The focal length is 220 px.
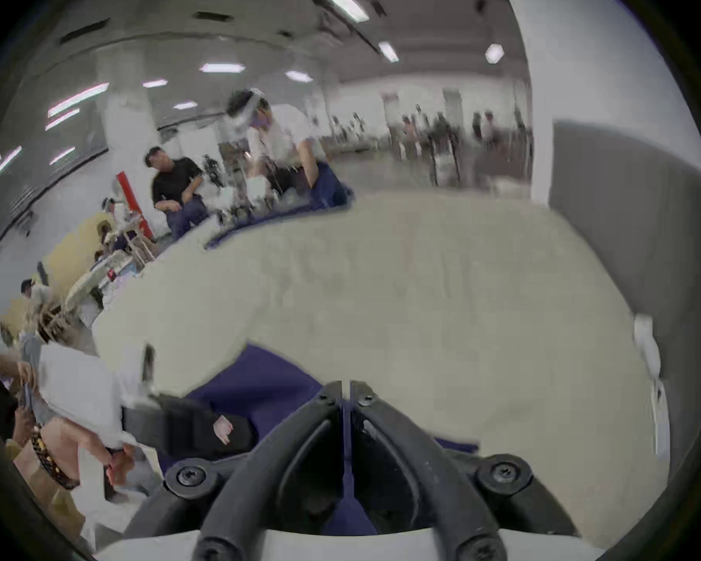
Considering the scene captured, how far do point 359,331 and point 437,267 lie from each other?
241 millimetres

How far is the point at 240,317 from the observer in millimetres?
438

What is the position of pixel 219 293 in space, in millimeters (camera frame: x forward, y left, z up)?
(522, 348, -34)

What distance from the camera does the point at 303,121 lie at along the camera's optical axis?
1107 millimetres

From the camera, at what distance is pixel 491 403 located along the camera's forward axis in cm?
22.6

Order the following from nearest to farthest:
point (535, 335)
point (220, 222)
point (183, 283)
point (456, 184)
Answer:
point (535, 335) → point (183, 283) → point (220, 222) → point (456, 184)

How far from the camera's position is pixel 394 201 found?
2.853 ft

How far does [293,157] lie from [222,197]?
0.505 meters

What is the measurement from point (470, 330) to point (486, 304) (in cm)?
8.0

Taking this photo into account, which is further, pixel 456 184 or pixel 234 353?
pixel 456 184

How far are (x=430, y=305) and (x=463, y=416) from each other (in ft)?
0.681

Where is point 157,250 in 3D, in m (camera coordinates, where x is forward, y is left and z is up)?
(2.746, 3.229, 0.527)

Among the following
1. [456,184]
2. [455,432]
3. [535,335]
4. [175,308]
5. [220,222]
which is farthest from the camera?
[456,184]

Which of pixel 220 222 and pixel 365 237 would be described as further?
pixel 220 222

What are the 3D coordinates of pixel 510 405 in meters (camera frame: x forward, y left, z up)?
(0.214, -0.217, -0.166)

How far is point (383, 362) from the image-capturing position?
0.312 m

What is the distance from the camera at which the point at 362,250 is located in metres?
0.578

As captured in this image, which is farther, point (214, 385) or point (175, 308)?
point (175, 308)

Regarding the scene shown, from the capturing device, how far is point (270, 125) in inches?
42.80

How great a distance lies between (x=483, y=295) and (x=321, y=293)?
330 mm

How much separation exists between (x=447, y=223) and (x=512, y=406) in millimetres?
565

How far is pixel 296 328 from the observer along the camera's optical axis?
391mm

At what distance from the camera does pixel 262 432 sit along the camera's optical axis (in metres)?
0.234
